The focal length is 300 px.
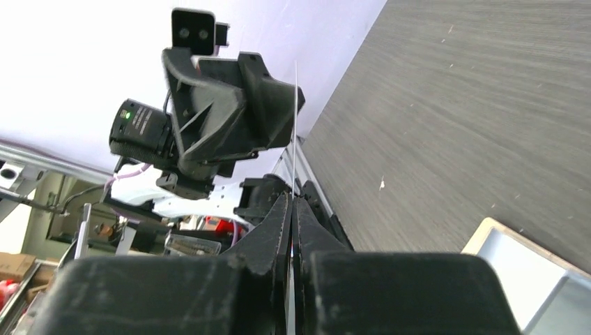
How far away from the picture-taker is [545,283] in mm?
232

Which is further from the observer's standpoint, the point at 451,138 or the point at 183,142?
the point at 451,138

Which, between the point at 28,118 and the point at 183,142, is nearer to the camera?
the point at 183,142

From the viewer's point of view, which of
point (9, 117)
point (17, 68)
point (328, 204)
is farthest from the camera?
point (9, 117)

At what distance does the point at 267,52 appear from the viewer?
68.5 cm

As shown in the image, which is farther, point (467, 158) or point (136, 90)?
point (136, 90)

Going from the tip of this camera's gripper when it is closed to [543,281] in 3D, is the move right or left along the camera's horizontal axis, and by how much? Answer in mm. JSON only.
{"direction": "right", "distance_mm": 196}

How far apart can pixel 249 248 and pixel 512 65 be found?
1.231 feet

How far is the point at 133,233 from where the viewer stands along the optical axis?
0.772 meters

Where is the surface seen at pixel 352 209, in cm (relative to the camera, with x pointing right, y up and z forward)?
(8.9, -6.6, 48.8)

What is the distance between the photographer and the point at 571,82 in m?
0.271

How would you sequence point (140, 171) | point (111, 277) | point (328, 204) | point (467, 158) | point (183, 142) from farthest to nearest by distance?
1. point (328, 204)
2. point (140, 171)
3. point (467, 158)
4. point (183, 142)
5. point (111, 277)

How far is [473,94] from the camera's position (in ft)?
1.177

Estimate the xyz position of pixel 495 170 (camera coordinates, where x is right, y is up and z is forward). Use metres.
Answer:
(0.202, -0.002, 0.305)

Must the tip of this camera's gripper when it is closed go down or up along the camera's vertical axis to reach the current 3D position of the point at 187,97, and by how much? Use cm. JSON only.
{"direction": "up", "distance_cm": 7.5}

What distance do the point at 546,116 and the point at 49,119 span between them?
86.7 centimetres

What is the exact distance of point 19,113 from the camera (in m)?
0.637

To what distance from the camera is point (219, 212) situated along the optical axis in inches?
19.58

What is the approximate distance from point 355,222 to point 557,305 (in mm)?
266

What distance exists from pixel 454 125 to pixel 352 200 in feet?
0.640

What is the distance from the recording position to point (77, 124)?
67.2 cm

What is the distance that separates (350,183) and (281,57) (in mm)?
360

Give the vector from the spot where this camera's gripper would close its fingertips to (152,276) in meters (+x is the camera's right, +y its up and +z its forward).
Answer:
(-0.013, 0.005, -0.117)

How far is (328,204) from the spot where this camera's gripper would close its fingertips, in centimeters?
41.2

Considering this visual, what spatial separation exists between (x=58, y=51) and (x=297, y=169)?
548 millimetres

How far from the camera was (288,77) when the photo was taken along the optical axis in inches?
28.59

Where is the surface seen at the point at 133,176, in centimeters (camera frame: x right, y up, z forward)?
(-25.1, -1.1, 45.9)
